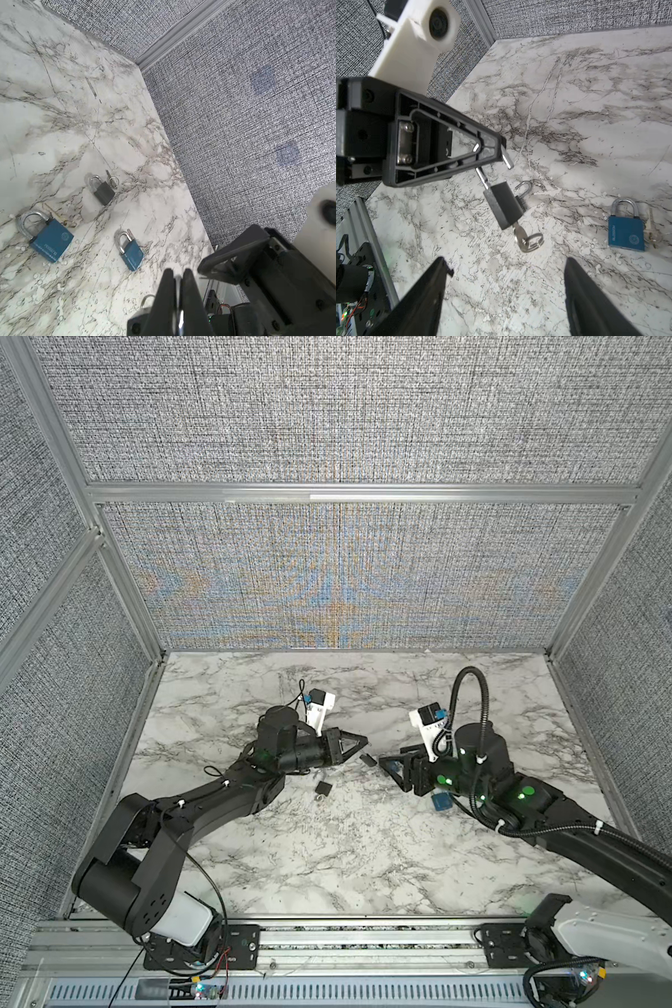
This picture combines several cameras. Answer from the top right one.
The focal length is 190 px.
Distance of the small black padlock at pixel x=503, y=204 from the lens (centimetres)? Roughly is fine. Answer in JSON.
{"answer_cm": 13}
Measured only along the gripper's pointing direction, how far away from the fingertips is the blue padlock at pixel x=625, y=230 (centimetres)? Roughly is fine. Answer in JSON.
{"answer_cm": 11}
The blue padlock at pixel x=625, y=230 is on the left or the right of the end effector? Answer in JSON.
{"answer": "right"}
